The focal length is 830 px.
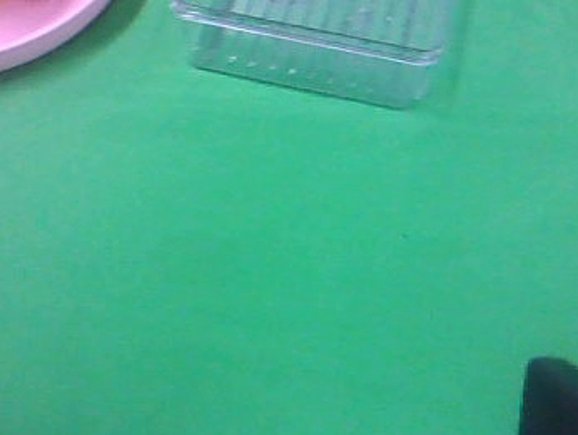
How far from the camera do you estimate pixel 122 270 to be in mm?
381

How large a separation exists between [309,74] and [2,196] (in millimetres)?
169

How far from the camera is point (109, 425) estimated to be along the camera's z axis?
0.345 meters

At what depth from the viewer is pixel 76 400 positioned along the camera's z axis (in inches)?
13.77

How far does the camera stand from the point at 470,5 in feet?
1.557

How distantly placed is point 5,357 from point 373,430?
0.525 ft

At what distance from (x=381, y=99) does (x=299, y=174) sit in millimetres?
63

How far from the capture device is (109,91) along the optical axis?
43.0cm

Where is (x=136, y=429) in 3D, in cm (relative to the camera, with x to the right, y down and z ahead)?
(-6.4, 8.8, 34.5)

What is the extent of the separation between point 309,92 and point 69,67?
0.420 feet

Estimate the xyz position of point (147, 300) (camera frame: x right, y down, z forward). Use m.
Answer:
(-0.064, 0.037, 0.374)

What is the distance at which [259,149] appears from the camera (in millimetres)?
418

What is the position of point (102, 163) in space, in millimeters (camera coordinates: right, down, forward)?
(-92, -27, 408)

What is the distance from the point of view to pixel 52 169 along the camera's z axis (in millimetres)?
405

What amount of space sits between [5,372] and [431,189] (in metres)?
0.215

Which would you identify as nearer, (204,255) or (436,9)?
(204,255)

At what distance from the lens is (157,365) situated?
0.360 m

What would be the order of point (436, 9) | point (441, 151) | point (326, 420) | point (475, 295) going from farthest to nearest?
point (436, 9)
point (441, 151)
point (475, 295)
point (326, 420)

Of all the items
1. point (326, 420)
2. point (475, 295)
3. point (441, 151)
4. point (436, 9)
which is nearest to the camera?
point (326, 420)

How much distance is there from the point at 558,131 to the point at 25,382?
0.937ft

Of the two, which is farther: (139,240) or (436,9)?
(436,9)

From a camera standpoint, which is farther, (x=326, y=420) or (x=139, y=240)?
(x=139, y=240)

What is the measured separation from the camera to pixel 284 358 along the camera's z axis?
36.4 cm
